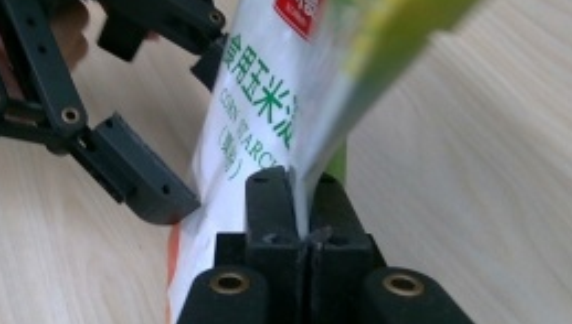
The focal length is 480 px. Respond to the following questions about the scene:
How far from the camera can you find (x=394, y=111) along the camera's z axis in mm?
270

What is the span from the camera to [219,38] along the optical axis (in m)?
0.188

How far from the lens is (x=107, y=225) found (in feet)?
0.797

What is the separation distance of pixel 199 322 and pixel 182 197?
9.2cm

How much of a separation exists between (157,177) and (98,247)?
0.374 feet

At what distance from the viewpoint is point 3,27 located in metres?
0.147

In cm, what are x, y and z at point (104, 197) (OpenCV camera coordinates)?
(-9.8, 1.9, 25.1)

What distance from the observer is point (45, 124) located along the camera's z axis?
14.1 cm

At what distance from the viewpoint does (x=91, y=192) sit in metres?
0.253

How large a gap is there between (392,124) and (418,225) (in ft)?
0.193

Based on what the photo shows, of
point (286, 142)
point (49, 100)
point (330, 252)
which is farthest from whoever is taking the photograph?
point (49, 100)

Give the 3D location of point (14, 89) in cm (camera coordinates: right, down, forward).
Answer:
(-8.9, -2.4, 15.0)

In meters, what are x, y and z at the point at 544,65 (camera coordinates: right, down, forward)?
(0.142, -0.054, 0.281)

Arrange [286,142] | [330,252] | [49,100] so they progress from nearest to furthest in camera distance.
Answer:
[330,252] → [286,142] → [49,100]

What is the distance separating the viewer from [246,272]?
0.071 metres

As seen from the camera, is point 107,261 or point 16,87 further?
point 107,261

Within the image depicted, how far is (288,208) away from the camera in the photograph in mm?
86

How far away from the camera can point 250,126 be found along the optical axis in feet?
0.370

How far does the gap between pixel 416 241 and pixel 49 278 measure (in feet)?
0.595

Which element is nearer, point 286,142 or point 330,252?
point 330,252

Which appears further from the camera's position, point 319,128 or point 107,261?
point 107,261

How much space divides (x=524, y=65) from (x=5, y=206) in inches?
11.78

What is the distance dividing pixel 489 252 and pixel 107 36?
0.197m
